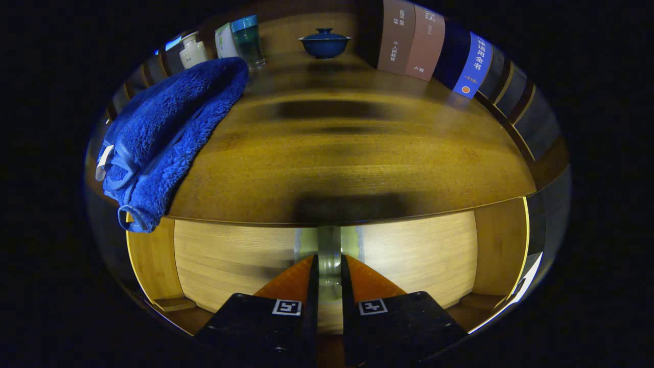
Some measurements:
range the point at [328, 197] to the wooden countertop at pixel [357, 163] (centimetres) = 3
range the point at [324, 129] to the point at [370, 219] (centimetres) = 7
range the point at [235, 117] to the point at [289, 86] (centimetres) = 6
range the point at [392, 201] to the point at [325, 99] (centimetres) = 10
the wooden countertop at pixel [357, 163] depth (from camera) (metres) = 0.09
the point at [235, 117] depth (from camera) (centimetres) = 11
